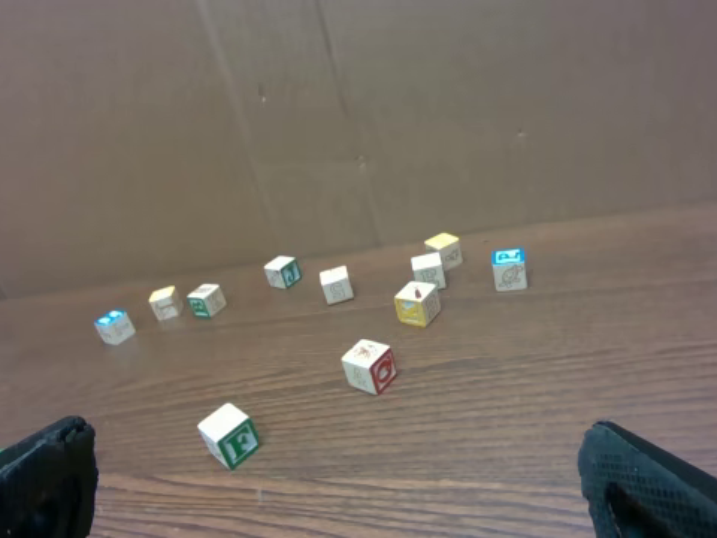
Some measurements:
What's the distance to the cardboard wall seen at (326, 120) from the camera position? It's 23.0 inches away.
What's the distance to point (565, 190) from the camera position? It's 22.2 inches away.
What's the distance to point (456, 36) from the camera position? It's 20.0 inches away.
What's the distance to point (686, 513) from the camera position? It's 2.7 inches away.
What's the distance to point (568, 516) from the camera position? It's 10.3 inches away.
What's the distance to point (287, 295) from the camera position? It's 23.1 inches away.
